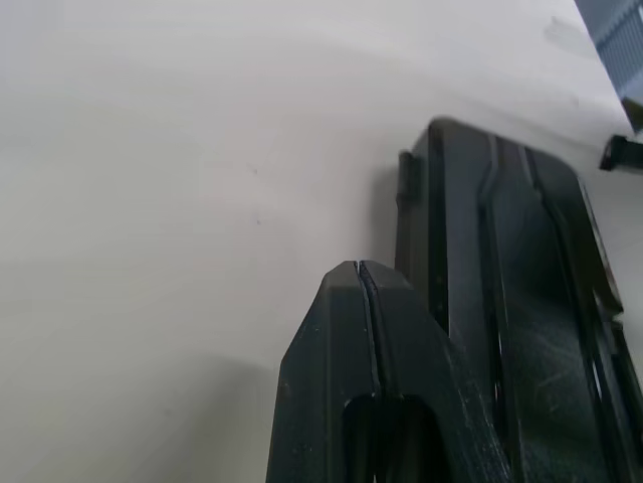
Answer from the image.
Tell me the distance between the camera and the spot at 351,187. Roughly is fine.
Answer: 17cm
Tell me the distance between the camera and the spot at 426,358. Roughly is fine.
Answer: 6cm
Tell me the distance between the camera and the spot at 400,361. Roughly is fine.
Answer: 6cm
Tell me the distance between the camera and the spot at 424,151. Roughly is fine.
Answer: 16cm
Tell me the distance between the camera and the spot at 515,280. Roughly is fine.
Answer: 14cm
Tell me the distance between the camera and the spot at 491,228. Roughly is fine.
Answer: 15cm
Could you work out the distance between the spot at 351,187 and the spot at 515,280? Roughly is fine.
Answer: 8cm
